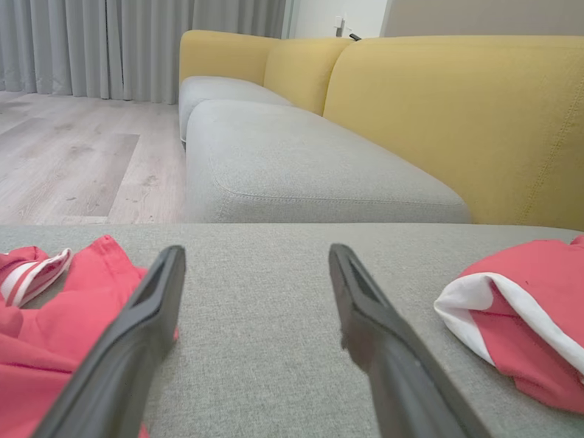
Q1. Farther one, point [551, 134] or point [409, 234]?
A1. Point [551, 134]

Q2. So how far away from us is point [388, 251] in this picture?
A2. 40.1 cm

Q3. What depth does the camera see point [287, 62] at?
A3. 211.0 cm

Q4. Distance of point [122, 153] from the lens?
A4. 175.9 cm

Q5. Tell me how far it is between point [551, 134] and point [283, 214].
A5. 51.4 cm

